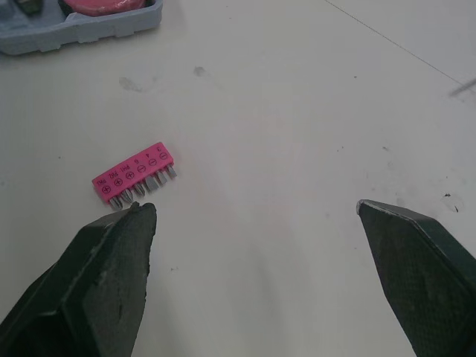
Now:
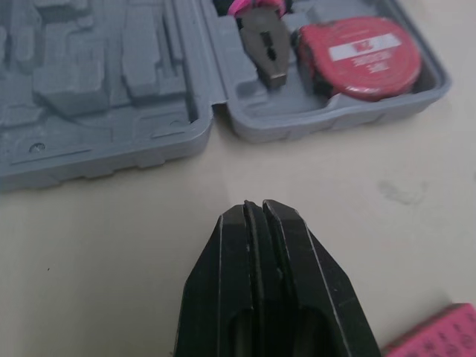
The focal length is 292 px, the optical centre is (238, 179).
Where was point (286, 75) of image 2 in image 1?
[42, 3]
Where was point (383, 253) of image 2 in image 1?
[115, 123]
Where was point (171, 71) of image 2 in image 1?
out of view
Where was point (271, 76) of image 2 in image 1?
[25, 2]
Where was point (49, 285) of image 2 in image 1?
out of view
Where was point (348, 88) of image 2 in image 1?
[82, 7]
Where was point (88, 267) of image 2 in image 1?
out of view
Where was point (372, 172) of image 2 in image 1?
[117, 72]
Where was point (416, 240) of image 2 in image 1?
[142, 113]
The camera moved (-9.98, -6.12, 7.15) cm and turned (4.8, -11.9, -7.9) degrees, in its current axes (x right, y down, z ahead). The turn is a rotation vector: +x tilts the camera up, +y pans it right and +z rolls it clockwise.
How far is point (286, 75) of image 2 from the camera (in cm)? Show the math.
In image 1: (42, 3)
Lens distortion: small
With the camera's turn undone = (42, 3) rotated by (-4.8, 11.9, 7.9) degrees = (146, 32)
Parallax in x = 146 - 286 = -140 px
Pixels from centre = 146 - 238 = -92 px
Depth = (focal length × move right - pixels from centre × move ahead) / parallax = (292 × (-9.98) - (-92) × 7.15) / (-140) = (-2914.16 - (-657.8)) / (-140) = -2256.36 / (-140) = 16.1 cm
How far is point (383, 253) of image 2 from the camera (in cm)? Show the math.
In image 1: (115, 123)
Lens distortion: small
With the camera's turn undone = (115, 123) rotated by (-4.8, 11.9, 7.9) degrees = (189, 139)
Parallax in x = 189 - 383 = -194 px
Pixels from centre = 189 - 238 = -49 px
Depth = (focal length × move right - pixels from centre × move ahead) / parallax = (292 × (-9.98) - (-49) × 7.15) / (-194) = (-2914.16 - (-350.35)) / (-194) = -2563.81 / (-194) = 13.2 cm
